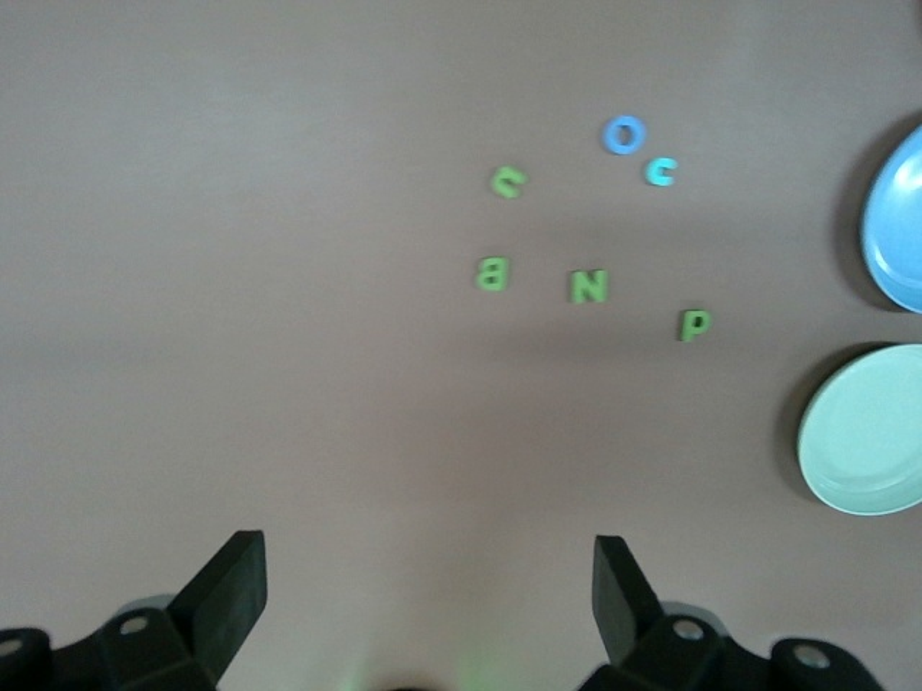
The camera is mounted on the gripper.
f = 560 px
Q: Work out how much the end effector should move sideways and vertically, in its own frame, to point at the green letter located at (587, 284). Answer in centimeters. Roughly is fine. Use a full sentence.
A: To line the gripper up with the green letter located at (587, 284) in its own frame, it should move 13 centimeters to the right and 9 centimeters up.
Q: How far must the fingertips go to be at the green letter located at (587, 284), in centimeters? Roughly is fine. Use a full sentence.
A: The green letter located at (587, 284) lies roughly 42 centimeters from the fingertips.
